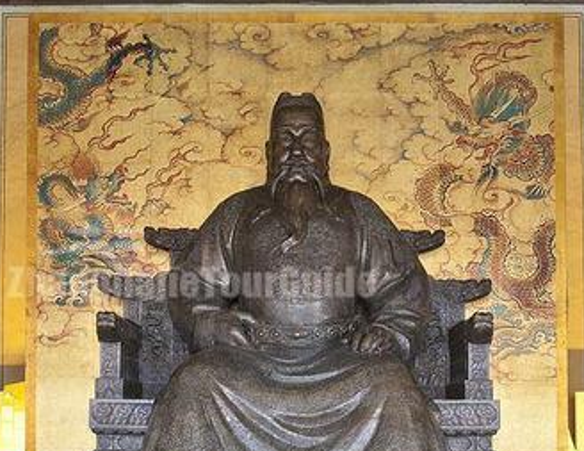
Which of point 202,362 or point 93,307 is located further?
point 93,307

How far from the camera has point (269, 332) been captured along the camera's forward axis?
530cm

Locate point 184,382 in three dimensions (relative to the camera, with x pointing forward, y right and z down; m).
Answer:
(4.71, -0.34, 0.50)

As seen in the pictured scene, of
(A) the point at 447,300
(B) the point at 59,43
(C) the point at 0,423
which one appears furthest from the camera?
(C) the point at 0,423

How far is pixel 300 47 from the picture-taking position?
8987 millimetres

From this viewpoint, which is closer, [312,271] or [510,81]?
[312,271]

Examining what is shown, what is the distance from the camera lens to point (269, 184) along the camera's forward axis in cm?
561

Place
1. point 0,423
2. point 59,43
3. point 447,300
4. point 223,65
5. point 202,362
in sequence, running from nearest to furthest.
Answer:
point 202,362
point 447,300
point 59,43
point 223,65
point 0,423

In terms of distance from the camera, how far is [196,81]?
8434 millimetres

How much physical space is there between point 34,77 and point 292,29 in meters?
2.87

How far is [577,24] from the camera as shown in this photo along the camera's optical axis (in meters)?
12.1

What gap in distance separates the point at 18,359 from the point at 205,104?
3983 mm

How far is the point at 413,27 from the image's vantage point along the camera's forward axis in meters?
8.47

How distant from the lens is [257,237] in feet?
17.9

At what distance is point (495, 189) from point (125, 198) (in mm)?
1801

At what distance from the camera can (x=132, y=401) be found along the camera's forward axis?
5072 mm

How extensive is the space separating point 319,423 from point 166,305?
1.27 m

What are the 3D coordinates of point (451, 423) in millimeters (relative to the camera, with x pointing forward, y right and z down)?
(5060, 542, 674)

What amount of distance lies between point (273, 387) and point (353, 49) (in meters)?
4.06

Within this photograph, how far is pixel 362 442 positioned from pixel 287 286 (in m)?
0.91

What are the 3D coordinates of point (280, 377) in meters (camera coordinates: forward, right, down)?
(4.76, -0.04, 0.49)

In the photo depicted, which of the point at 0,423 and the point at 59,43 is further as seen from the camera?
the point at 0,423

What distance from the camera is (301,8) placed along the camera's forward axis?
1179 centimetres
